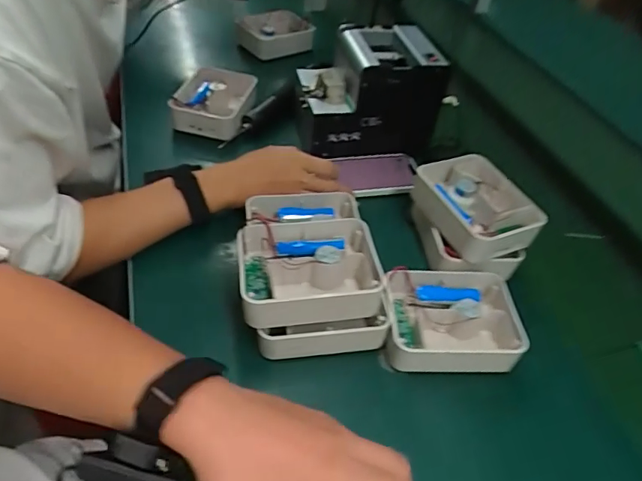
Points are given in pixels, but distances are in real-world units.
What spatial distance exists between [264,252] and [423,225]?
0.211 m

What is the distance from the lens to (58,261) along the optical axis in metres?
0.434

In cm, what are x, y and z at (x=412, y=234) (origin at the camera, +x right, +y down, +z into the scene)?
(11.9, -0.8, 60.2)

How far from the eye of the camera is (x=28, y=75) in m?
0.348

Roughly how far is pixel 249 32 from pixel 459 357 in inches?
27.23

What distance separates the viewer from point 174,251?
54.5 cm

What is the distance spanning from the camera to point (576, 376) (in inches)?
20.80

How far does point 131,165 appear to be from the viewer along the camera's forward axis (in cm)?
74.3

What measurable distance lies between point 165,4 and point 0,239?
25.78 inches

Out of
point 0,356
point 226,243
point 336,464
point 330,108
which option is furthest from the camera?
point 330,108

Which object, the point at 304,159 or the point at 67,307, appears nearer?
the point at 67,307

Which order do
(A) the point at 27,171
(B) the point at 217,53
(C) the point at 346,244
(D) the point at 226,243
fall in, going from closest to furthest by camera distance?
(A) the point at 27,171, (C) the point at 346,244, (D) the point at 226,243, (B) the point at 217,53

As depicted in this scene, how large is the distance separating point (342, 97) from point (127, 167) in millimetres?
360

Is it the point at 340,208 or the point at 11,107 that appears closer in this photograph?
the point at 11,107

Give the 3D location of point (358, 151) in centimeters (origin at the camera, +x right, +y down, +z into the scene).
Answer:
(5.3, -12.8, 66.9)

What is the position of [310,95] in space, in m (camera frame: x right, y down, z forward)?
(-0.015, -0.202, 0.650)

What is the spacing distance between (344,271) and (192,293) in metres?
0.229

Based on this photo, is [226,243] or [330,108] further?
[330,108]

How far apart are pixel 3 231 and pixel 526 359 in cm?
54.2

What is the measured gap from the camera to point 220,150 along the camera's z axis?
0.679 metres

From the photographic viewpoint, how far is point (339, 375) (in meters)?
0.541

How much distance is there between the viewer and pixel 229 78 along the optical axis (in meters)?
0.730

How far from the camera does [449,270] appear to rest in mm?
504
